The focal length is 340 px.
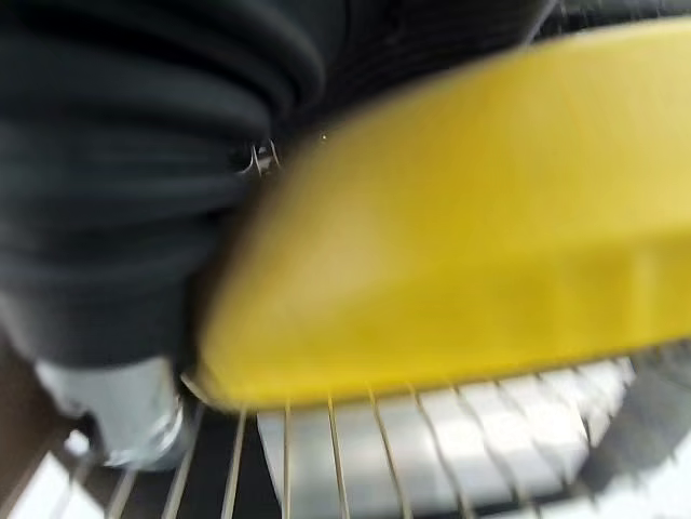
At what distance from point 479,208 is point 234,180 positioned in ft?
0.233

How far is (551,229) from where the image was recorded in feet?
0.328

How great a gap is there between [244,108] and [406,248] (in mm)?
61

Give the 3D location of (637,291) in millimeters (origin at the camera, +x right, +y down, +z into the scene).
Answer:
(66, 3, 72)

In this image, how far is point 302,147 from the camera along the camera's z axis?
0.084 m

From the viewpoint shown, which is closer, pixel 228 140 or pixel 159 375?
pixel 228 140

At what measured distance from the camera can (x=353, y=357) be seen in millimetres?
101

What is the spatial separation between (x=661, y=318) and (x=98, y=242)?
0.122 m

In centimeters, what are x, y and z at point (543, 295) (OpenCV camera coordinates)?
(6.2, 0.5, 9.9)

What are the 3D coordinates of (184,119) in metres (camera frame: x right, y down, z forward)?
(-0.026, -0.028, 0.061)

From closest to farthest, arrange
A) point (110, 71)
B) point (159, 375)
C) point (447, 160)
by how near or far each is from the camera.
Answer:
point (110, 71) < point (447, 160) < point (159, 375)

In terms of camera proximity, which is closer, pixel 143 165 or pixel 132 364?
pixel 143 165

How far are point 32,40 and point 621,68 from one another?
11.2cm

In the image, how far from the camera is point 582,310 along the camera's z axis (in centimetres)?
9.2

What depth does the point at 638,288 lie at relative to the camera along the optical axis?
7.1cm

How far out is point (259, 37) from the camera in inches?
2.59

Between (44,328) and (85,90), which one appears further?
(44,328)

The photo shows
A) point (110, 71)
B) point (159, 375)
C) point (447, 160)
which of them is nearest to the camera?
point (110, 71)

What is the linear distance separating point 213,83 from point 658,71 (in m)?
0.084

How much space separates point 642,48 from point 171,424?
0.151 meters

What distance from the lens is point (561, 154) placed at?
0.249 feet

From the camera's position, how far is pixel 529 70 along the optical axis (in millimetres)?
67

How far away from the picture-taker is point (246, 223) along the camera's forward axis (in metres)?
0.085
